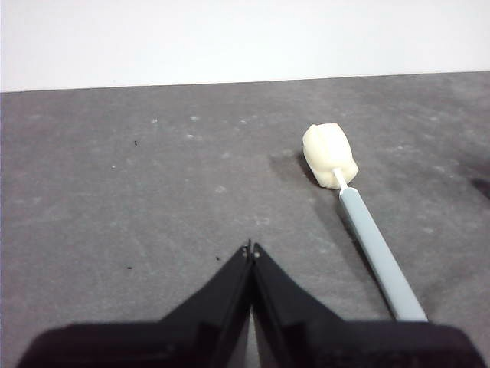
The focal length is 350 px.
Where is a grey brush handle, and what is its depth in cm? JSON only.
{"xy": [406, 307], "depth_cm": 24.8}
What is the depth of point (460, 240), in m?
0.33
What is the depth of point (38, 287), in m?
0.27
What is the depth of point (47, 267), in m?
0.28
